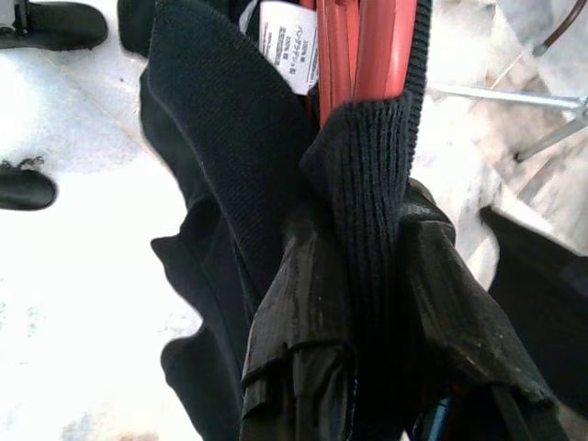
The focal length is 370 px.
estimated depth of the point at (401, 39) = 63 mm
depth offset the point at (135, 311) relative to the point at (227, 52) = 638 mm
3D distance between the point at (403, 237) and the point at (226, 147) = 61 mm
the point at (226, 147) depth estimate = 108 mm
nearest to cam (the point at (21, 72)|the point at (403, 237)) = the point at (403, 237)
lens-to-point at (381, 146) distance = 62 mm
